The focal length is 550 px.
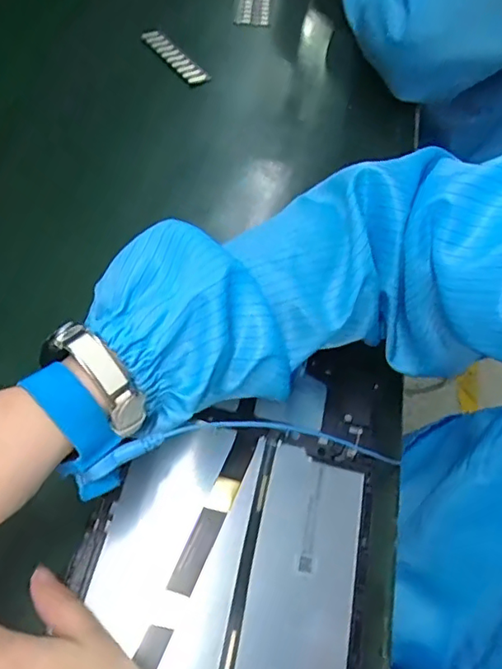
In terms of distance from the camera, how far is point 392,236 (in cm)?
28.5

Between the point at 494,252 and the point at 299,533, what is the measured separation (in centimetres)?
17.6

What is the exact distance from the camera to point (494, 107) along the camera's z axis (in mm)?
608

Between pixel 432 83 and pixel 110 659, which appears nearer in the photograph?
pixel 110 659

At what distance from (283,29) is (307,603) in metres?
0.581

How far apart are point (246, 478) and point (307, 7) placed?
593 mm

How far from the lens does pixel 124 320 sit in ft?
0.875

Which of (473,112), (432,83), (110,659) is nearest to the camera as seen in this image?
(110,659)

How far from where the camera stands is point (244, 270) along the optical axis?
0.271m

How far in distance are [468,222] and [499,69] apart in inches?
14.17

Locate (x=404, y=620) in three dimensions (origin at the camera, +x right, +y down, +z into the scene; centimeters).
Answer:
(9.5, 17.9, 35.1)

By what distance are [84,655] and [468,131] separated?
650mm

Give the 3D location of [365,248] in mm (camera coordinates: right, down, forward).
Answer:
(58, -44, 284)

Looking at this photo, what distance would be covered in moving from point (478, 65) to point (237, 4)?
283 mm

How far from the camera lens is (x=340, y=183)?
0.313 m

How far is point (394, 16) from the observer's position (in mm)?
503

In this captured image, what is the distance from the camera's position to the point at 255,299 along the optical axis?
270 millimetres

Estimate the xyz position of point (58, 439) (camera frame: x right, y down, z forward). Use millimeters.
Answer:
(-80, 44, 227)

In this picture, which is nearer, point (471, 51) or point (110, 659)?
point (110, 659)

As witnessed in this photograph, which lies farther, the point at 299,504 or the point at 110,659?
the point at 299,504

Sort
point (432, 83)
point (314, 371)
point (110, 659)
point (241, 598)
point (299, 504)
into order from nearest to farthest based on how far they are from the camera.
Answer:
1. point (110, 659)
2. point (241, 598)
3. point (299, 504)
4. point (314, 371)
5. point (432, 83)

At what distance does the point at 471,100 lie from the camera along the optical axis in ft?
1.912

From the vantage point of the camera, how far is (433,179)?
27.3 centimetres
